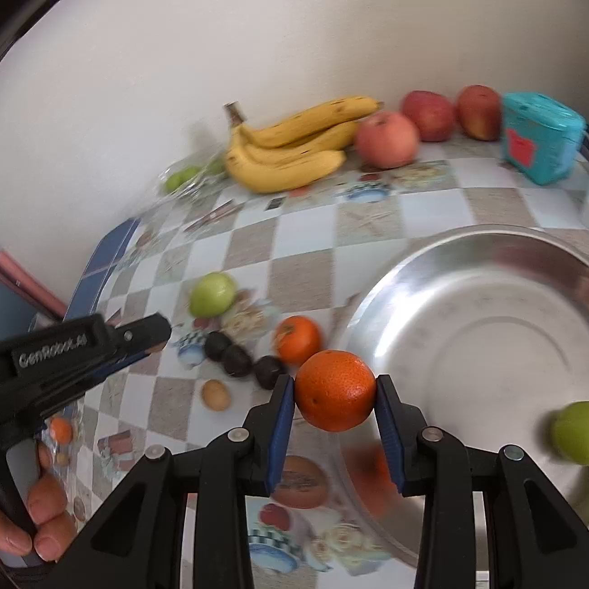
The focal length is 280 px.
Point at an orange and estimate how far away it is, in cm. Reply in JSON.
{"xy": [333, 385], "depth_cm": 10.9}
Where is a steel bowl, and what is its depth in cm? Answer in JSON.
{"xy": [492, 328], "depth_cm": 17.7}
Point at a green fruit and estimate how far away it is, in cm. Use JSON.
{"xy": [213, 295], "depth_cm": 24.1}
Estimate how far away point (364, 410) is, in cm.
11.0
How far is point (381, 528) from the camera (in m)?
0.12
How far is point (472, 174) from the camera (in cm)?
25.0
